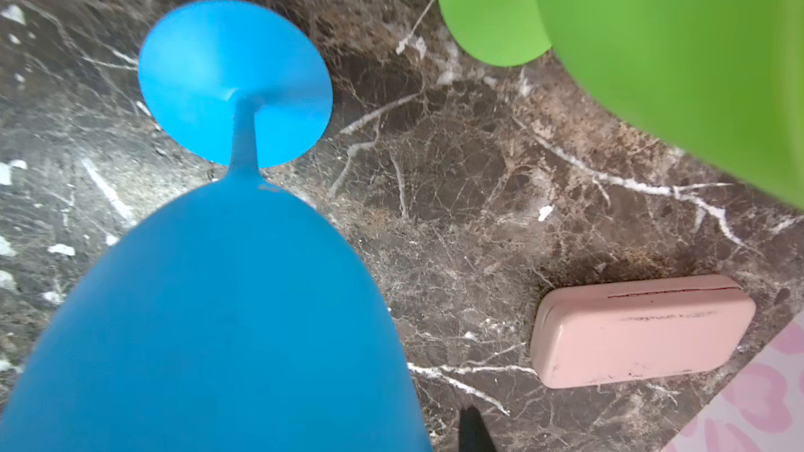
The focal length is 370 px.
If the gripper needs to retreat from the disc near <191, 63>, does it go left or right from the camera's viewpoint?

right

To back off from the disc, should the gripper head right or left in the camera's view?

right

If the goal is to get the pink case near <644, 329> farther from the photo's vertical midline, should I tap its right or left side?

left

